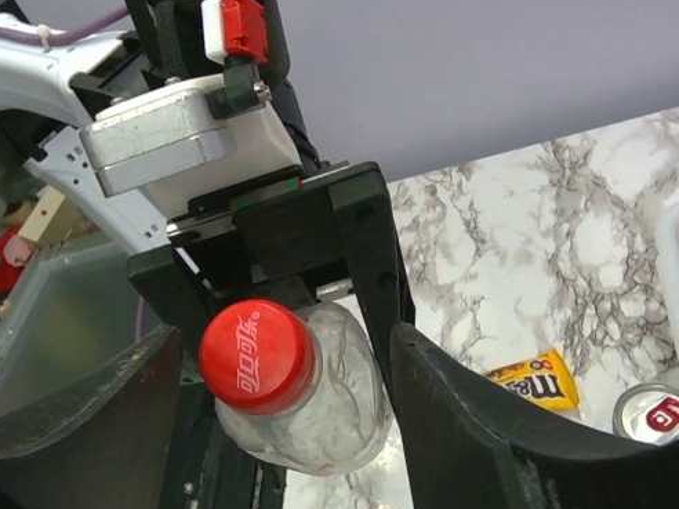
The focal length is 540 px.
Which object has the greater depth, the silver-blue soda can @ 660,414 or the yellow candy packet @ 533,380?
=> The yellow candy packet
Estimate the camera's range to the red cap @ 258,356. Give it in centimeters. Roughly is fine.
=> 14 cm
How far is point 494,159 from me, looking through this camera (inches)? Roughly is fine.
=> 30 in
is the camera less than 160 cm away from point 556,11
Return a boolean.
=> True
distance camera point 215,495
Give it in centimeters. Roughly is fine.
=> 56 cm
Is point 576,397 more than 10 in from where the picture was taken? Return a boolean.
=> True
